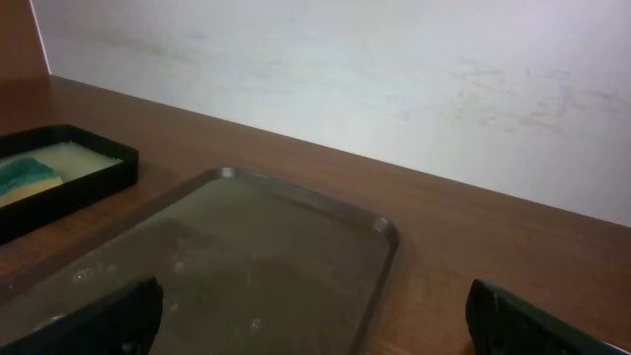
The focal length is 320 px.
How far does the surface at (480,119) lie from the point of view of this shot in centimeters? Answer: 54.1
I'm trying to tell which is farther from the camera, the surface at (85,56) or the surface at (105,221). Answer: surface at (85,56)
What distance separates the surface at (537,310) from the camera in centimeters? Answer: 7.2
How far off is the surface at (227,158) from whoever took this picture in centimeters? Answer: 57.1
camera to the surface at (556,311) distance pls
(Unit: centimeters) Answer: 33.9
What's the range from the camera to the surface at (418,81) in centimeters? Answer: 55.7
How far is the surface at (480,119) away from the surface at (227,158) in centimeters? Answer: 44.3
